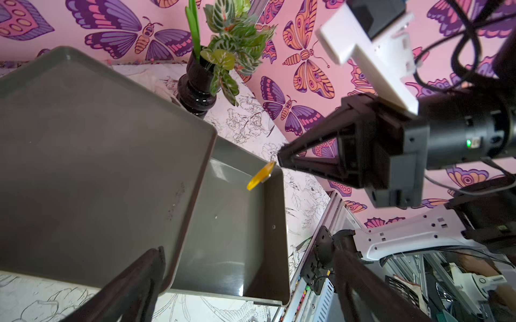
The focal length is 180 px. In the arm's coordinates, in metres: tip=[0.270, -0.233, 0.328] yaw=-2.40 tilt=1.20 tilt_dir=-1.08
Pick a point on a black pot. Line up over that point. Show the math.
Black pot: pixel (196, 97)
Where the gripper would land: (173, 285)
Gap right in the image ~ -0.026 m (as if seen from straight overhead; perspective puts the point's pixel right of the landing spot)
Gap up in the image ~ 0.372 m
Image right, in the arm's axes = (cos(yaw), sin(yaw)) = (cos(-2.40), sin(-2.40)) = (-0.737, -0.675)
Image up, in the arm's axes = (-sin(yaw), cos(yaw)) = (0.675, -0.737)
Move = gap right * image right + gap up * image up = -0.026 * (-0.737, -0.675) + 0.372 * (0.675, -0.737) = (0.270, -0.257) m
New position = tip + move = (0.270, -0.233) + (0.270, -0.257) = (0.540, -0.490) m
Distance to move = sqrt(0.270**2 + (-0.257)**2) = 0.373 m
Lined up to begin with (within 0.02 m)? 0.373 >= 0.02, so no
